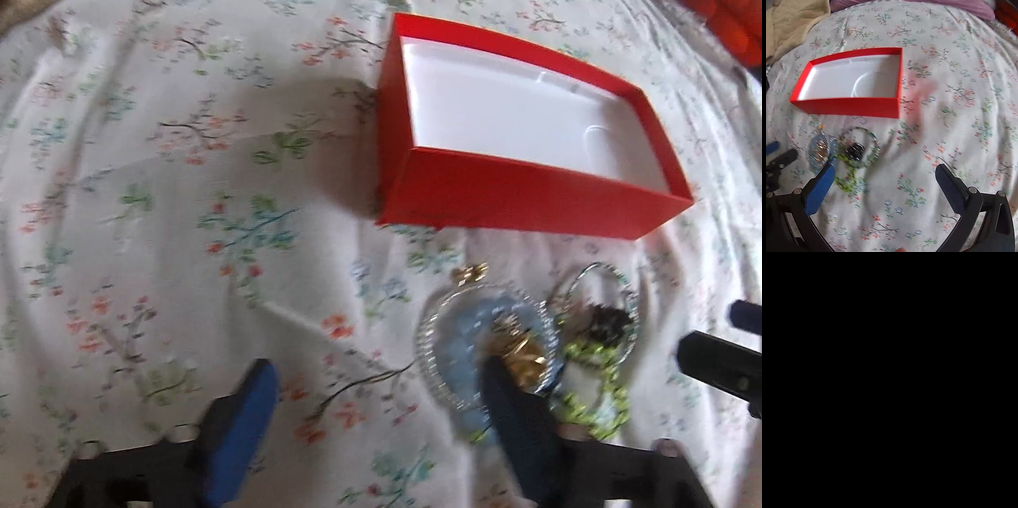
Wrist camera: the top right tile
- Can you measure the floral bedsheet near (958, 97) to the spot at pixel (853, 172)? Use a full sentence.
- A string stretched from the floral bedsheet near (958, 97) to the spot at pixel (853, 172) would measure 7.9 inches.
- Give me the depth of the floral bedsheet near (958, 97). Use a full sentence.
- The camera sees the floral bedsheet near (958, 97) at a depth of 6.7 inches.
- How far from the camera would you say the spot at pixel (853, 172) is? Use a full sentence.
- The camera is separated from the spot at pixel (853, 172) by 6.2 inches.
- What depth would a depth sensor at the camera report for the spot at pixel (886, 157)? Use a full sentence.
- The depth at the spot at pixel (886, 157) is 6.2 inches.
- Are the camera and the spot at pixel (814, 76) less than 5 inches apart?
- no
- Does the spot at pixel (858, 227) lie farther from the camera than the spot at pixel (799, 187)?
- no
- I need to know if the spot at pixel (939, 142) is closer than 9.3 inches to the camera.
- yes
